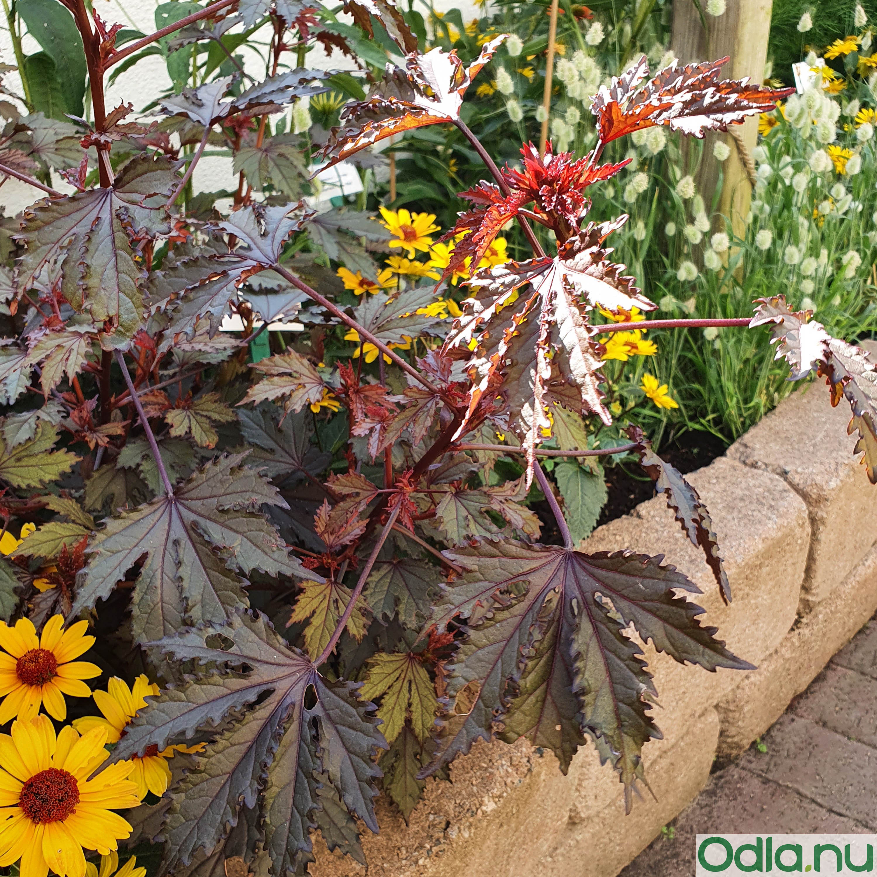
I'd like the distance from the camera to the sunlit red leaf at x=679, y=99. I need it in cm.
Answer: 52.5
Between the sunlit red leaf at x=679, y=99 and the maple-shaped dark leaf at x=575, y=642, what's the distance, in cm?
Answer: 23.9
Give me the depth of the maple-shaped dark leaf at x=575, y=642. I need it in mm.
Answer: 550
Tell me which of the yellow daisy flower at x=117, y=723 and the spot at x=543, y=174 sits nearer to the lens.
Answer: spot at x=543, y=174
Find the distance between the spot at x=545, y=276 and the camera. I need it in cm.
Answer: 49.8
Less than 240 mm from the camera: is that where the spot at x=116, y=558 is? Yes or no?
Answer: no
